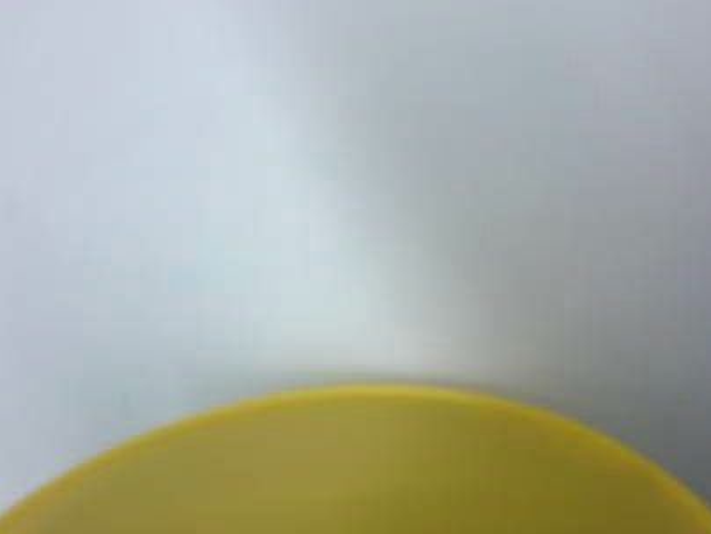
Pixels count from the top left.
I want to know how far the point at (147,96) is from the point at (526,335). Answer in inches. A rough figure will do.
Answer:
2
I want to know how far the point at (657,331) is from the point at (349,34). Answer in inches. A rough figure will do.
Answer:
2
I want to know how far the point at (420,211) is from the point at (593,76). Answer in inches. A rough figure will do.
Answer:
1
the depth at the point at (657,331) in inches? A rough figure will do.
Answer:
4
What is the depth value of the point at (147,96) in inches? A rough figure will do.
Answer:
4
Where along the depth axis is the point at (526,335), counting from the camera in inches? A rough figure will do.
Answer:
4
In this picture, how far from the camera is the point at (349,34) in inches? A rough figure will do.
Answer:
4
